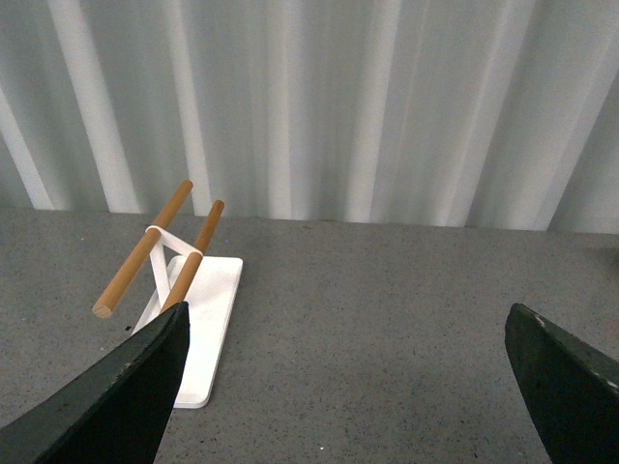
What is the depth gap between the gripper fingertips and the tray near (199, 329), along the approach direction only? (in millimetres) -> 260 mm.
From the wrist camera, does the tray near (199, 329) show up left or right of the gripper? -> Left.
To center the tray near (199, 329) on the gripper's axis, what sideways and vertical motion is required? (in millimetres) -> Left 137 mm, down 249 mm.
